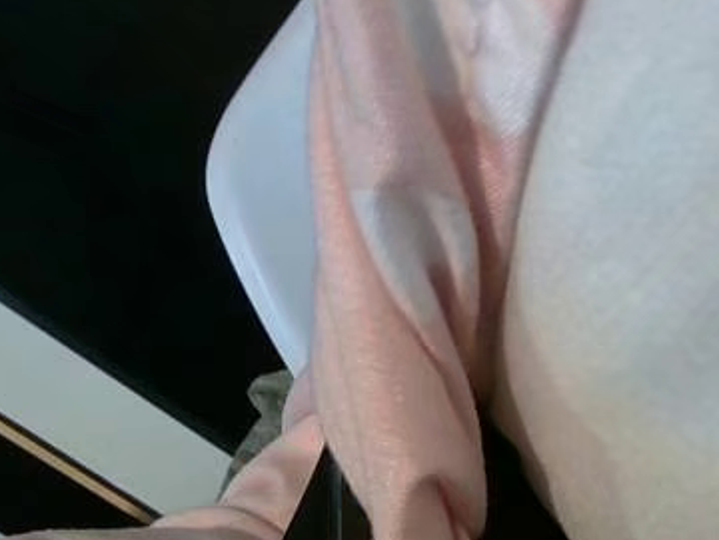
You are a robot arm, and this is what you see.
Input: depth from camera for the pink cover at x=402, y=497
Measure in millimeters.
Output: 62 millimeters.
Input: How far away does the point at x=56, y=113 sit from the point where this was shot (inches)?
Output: 30 inches.
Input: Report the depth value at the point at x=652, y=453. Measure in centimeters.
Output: 6 centimeters.
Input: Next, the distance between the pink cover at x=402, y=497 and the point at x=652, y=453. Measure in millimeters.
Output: 19 millimeters.
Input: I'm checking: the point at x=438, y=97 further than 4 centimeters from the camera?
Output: Yep.
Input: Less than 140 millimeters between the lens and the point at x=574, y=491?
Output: Yep.
